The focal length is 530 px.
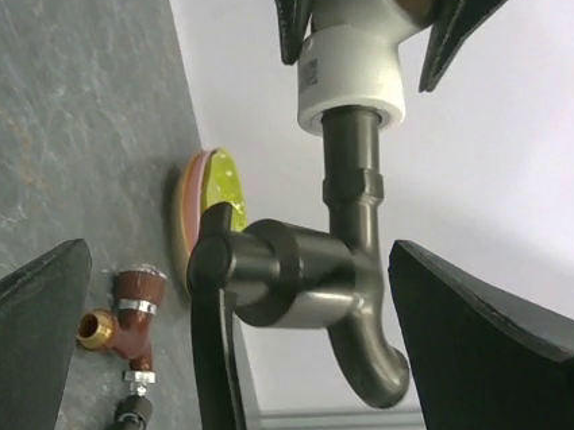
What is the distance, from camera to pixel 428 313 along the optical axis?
0.122 metres

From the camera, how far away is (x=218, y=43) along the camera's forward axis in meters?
0.681

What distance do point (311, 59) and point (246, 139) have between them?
1.860 ft

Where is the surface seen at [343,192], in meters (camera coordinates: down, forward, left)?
(-0.008, 0.173, -0.018)

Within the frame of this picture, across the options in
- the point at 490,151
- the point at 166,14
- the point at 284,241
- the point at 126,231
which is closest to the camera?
the point at 284,241

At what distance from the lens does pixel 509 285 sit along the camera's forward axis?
0.832 meters

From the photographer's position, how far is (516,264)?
32.12 inches

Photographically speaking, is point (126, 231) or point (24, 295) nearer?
point (24, 295)

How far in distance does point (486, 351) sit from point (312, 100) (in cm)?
10.6

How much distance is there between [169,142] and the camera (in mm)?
580

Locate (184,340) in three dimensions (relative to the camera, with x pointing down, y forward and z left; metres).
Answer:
(0.133, 0.564, 0.109)

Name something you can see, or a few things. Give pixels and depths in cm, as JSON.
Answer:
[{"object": "grey tap", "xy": [322, 268], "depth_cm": 14.6}]

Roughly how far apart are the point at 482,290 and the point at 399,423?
907 millimetres

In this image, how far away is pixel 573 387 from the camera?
0.233 feet

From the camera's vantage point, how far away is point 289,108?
28.31 inches

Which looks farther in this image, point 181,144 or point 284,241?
point 181,144

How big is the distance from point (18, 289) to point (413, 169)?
0.694 metres

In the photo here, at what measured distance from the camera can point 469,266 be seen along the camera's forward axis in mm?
820
